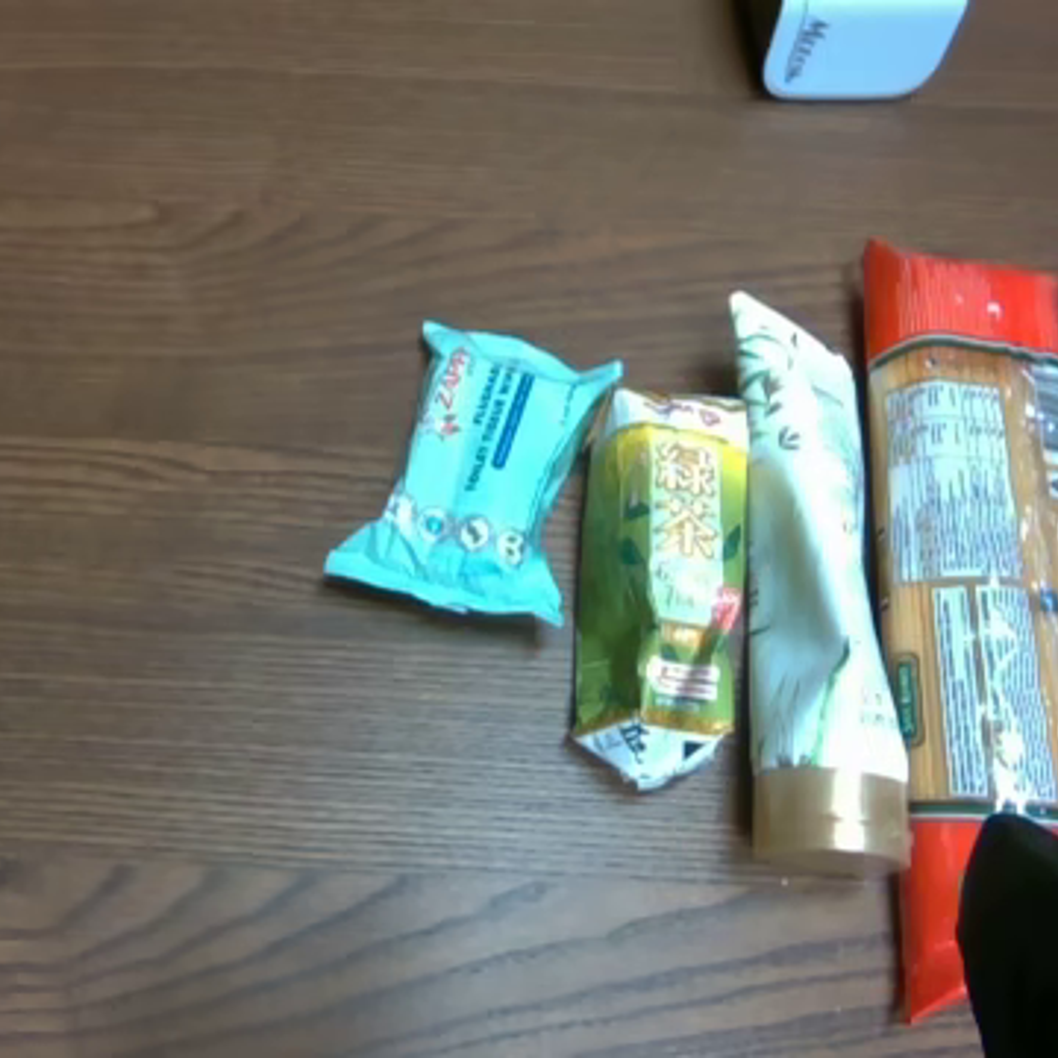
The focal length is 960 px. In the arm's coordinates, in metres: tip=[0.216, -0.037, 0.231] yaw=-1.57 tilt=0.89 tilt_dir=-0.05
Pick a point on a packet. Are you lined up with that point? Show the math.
Packet: at (451, 553)
Where the gripper would land, going straight down: (389, 938)
Offset right in the image ~ 0.018 m
Offset up in the image ~ 0.127 m
Image right, in the arm's axes = (cos(yaw), sin(yaw)) = (cos(-1.57), sin(-1.57)) = (0.001, -1.000)
Image up, in the arm's axes = (-sin(yaw), cos(yaw)) = (1.000, 0.001)
Move = offset right * image right + offset up * image up = 0.018 * (0.001, -1.000) + 0.127 * (1.000, 0.001) = (0.127, -0.018) m
New position = tip + move = (0.216, -0.037) + (0.127, -0.018) = (0.343, -0.055) m
Length of the move = sqrt(0.127**2 + (-0.018)**2) = 0.128 m
Lined up (within 0.02 m)? 0.128 >= 0.02, so no
